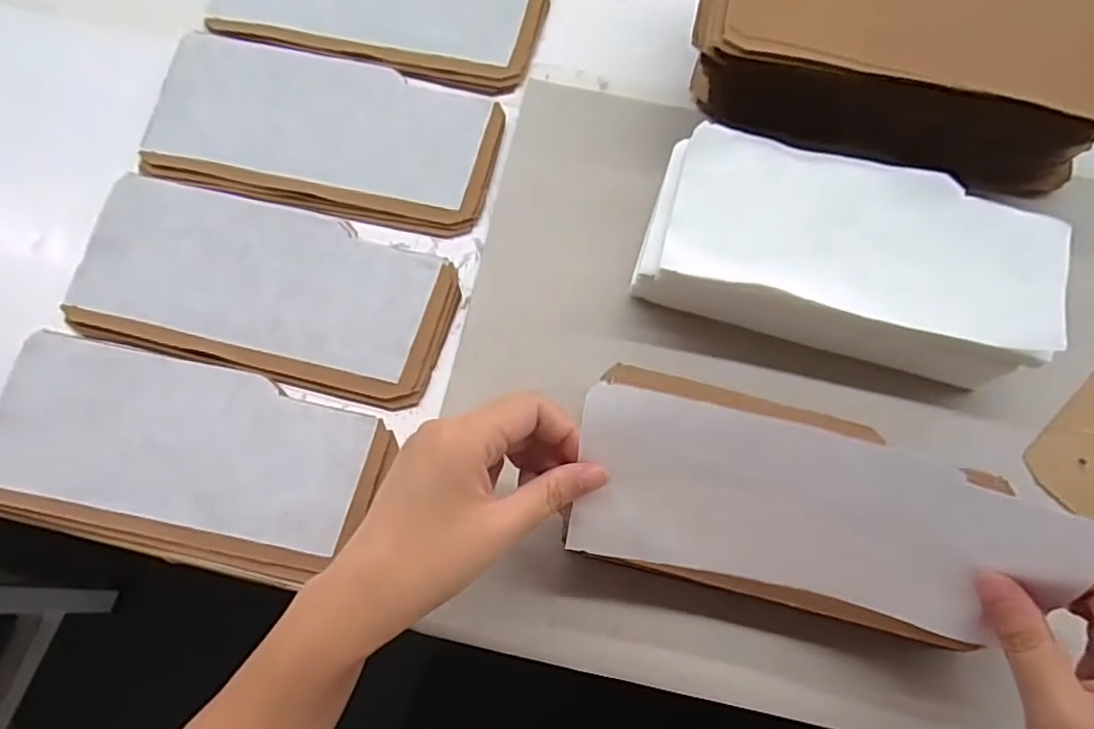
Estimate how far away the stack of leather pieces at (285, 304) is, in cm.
39.5
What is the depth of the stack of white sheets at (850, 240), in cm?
37.1
